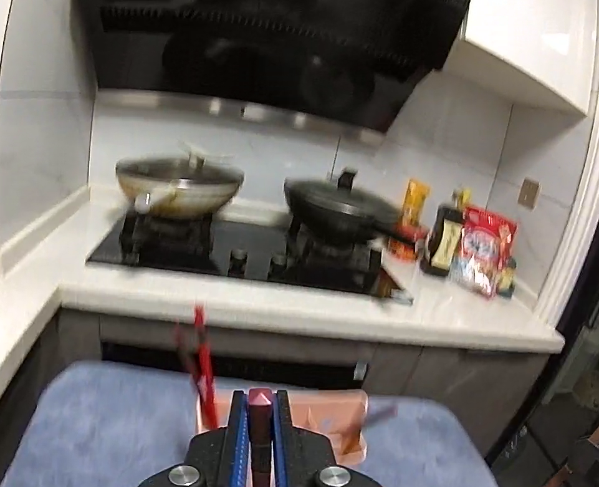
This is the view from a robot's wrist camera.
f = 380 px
What's the range from the camera to the spot at pixel (328, 7)?

Approx. 29.6 inches.

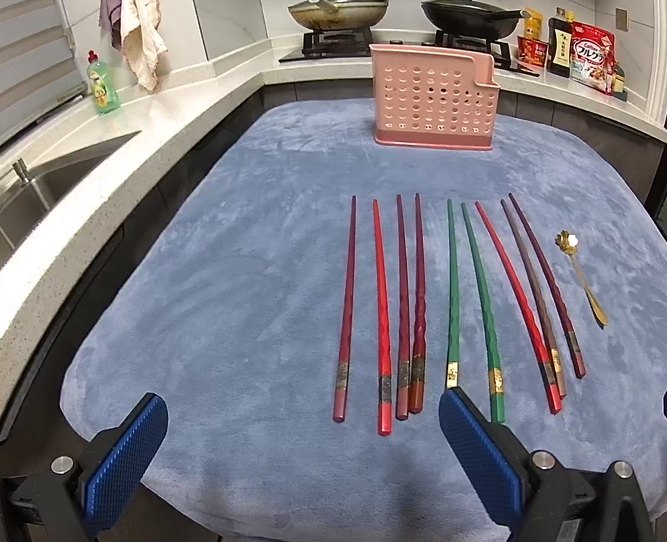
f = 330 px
What's the range from the camera to the spot at pixel (144, 161)?

Approx. 14.4 inches.

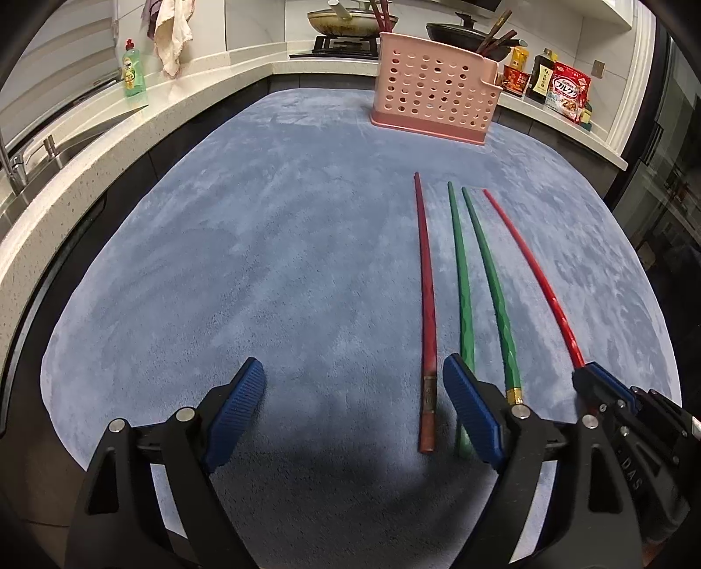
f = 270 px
What's the range from the camera to the spot at pixel (411, 235)?

Approx. 7.7 inches.

